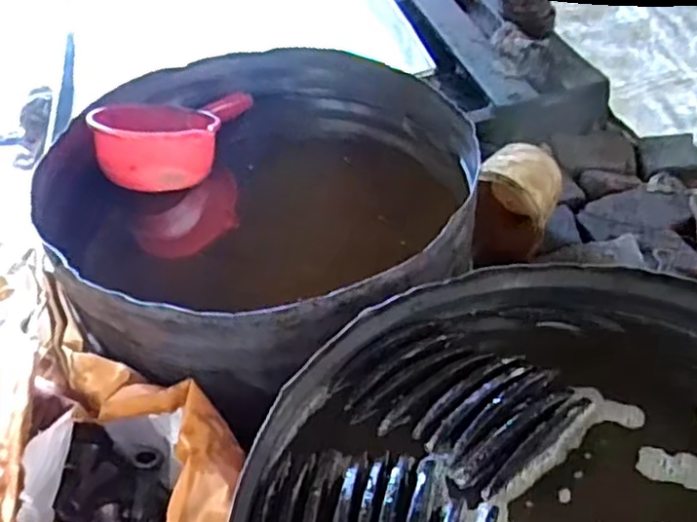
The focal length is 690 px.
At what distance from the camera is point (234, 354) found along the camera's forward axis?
717 mm

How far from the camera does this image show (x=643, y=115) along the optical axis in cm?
138.2

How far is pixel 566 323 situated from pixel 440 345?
0.13 m

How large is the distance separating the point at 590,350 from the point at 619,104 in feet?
2.95

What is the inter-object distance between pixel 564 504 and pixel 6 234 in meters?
1.07

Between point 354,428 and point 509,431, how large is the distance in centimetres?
14.2

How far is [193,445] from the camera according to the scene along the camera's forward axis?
65.1cm

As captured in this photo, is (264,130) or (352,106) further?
(264,130)

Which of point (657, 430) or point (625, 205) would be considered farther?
point (625, 205)

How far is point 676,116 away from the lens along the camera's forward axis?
1362 mm

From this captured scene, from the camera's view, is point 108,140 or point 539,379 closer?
point 539,379

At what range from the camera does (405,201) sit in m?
1.09

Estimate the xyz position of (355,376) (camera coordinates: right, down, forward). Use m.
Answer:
(0.007, 0.113, 0.676)

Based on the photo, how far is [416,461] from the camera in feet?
2.02

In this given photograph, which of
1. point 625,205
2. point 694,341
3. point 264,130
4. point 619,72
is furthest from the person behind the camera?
point 619,72

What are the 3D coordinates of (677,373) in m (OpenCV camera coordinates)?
(0.317, 0.108, 0.655)

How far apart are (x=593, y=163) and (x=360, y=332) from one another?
753mm

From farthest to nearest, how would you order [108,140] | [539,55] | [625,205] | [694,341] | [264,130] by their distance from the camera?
[539,55] → [625,205] → [264,130] → [108,140] → [694,341]

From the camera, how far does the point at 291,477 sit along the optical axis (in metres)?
0.61

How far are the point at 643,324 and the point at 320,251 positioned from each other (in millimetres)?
528

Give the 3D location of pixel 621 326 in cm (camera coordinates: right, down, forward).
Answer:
(27.3, 6.6, 68.3)

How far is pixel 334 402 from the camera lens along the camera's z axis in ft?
2.18

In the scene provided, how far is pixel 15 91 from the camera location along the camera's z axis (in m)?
1.54
